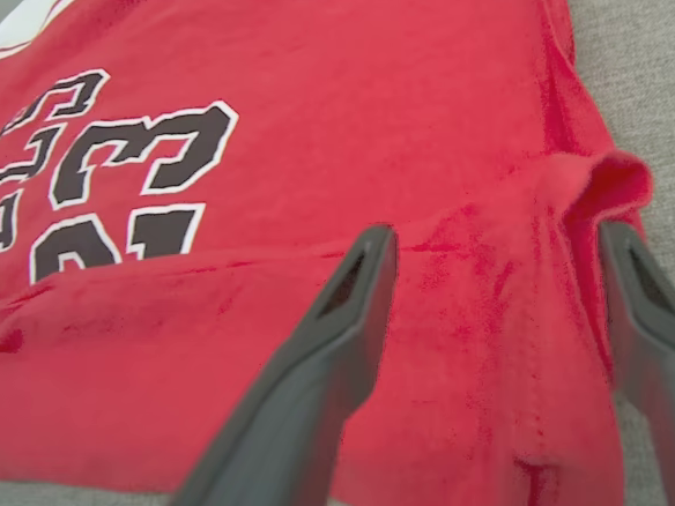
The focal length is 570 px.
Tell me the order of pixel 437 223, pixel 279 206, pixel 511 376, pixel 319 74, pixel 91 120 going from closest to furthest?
pixel 511 376, pixel 437 223, pixel 279 206, pixel 319 74, pixel 91 120

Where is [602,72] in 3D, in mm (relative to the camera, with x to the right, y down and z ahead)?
(78, -53, 154)

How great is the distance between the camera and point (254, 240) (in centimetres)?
18.7

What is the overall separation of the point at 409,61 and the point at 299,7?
2.80 inches

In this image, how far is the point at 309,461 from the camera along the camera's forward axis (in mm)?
75

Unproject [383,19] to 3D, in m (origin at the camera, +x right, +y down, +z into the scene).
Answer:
(0.016, -0.088, 0.211)

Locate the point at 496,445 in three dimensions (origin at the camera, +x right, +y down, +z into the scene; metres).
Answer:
(0.033, 0.040, 0.119)

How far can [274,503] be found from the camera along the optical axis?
2.68 inches

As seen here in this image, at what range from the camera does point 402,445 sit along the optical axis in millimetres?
133

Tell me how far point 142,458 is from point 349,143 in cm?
10.8

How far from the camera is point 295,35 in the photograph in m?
0.232

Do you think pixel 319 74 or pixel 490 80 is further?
pixel 319 74

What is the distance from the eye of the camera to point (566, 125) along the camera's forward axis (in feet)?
0.466

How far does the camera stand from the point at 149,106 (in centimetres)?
25.0

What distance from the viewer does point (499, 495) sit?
11.9 centimetres

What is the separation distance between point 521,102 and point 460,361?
77 millimetres

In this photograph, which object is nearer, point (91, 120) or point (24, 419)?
point (24, 419)

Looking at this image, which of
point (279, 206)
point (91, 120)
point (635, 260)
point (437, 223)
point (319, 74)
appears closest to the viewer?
point (635, 260)

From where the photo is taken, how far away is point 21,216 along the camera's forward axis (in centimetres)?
25.9

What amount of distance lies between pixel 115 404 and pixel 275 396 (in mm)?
128

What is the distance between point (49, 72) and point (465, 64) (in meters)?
0.235

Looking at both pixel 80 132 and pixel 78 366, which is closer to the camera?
pixel 78 366

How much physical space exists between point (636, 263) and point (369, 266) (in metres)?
0.045
